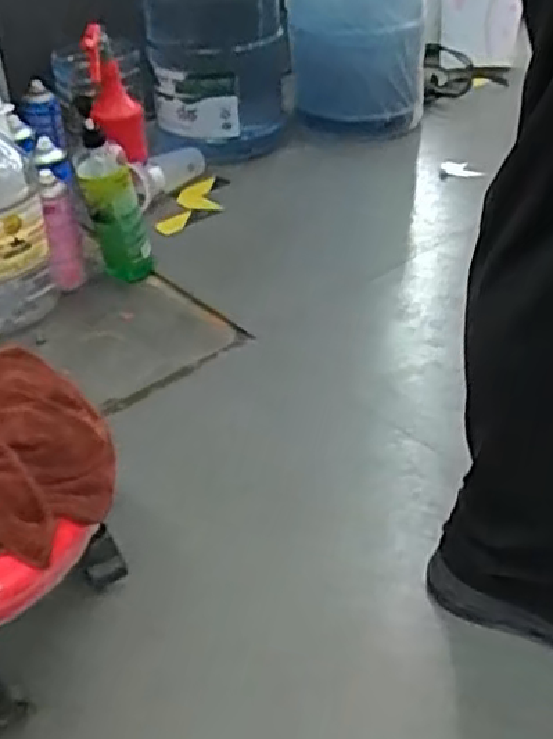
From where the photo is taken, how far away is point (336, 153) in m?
1.711

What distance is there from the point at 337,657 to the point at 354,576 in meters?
0.089

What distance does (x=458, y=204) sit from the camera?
151.5 cm

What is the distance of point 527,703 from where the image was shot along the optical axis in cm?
76.5

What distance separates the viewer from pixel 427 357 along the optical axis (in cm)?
117.7

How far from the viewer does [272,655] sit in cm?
84.1

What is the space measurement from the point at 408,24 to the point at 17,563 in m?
1.306

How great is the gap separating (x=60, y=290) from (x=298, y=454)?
1.597ft

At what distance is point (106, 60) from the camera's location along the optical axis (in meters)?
1.485

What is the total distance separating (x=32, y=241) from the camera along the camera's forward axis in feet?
3.983

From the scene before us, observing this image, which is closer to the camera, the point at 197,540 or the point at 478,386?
the point at 478,386

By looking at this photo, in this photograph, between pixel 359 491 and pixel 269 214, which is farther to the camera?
pixel 269 214

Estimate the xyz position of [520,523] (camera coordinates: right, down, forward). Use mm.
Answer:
(208, 130, 760)

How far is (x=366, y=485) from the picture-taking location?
99.5 centimetres

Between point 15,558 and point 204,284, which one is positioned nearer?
point 15,558

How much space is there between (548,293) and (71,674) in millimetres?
548

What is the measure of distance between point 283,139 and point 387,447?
0.878 meters

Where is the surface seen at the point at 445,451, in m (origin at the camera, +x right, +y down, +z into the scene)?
(0.195, 0.094, 1.025)

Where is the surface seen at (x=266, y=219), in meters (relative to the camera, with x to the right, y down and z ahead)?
(-0.017, -0.266, 1.550)

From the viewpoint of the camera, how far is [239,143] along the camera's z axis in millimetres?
1666

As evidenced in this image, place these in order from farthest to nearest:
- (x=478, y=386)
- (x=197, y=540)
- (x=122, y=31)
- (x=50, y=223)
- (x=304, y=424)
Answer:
(x=122, y=31) > (x=50, y=223) > (x=304, y=424) > (x=197, y=540) > (x=478, y=386)

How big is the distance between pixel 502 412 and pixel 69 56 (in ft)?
3.836

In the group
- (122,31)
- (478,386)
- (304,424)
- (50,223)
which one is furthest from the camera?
(122,31)
